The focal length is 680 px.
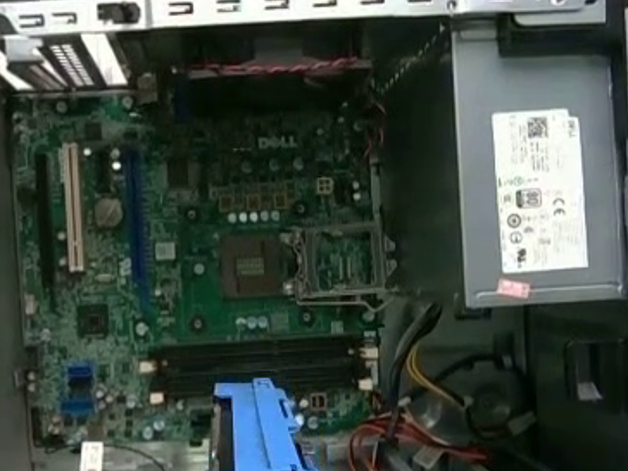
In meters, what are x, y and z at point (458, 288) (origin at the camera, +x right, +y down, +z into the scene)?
(0.071, 0.027, 0.352)

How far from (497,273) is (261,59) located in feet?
0.503

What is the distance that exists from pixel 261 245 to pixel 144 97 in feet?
0.411

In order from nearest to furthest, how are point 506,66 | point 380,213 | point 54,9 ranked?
point 54,9
point 506,66
point 380,213

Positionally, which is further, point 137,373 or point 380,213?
point 380,213

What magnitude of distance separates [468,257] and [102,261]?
0.242 m

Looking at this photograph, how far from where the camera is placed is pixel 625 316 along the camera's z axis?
1.214ft

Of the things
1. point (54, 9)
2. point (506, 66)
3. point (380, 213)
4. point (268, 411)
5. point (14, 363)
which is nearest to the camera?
point (268, 411)

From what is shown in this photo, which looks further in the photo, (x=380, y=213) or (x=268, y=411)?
(x=380, y=213)

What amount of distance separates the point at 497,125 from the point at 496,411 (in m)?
0.232

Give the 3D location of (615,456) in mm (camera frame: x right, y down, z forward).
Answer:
(158, 117, 377)

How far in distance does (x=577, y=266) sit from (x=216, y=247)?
224 mm

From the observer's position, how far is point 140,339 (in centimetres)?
45.3

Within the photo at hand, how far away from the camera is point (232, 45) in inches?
12.91

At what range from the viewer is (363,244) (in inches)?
18.78

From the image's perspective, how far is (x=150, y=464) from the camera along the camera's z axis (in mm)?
453

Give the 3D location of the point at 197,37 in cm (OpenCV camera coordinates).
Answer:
(-5.6, -9.4, 32.5)

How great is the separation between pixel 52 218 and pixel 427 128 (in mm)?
248

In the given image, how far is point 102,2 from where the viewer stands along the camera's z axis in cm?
30.7

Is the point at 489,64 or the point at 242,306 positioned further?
the point at 242,306

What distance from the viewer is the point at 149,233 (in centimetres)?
45.6

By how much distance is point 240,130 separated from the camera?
18.46 inches

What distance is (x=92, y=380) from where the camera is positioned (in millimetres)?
445
